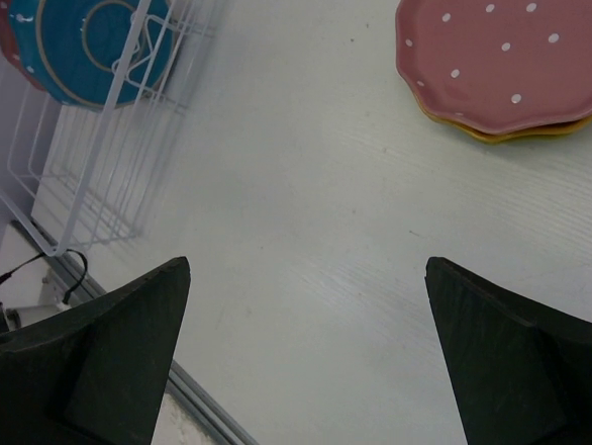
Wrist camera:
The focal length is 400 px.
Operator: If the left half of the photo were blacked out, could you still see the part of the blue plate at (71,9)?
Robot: no
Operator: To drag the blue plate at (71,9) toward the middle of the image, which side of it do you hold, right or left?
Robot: right
